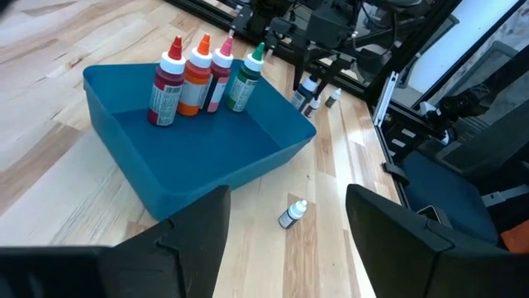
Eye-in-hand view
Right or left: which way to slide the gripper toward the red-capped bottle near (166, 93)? left
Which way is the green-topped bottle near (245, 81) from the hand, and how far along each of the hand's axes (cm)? 4.5 cm left, 1.5 cm up, 33.3 cm forward
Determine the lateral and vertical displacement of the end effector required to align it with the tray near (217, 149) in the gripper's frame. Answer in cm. 8.1 cm left, 7.3 cm down
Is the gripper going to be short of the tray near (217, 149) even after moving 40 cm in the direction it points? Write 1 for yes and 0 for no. 0
